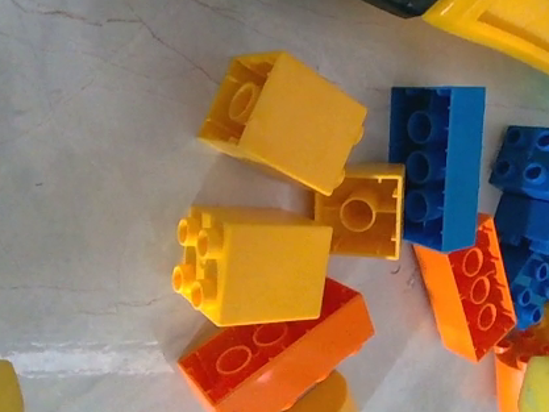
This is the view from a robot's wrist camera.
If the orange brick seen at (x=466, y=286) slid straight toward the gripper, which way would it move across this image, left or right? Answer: left
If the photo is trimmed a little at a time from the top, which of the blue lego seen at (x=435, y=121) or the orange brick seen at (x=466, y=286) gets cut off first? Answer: the blue lego
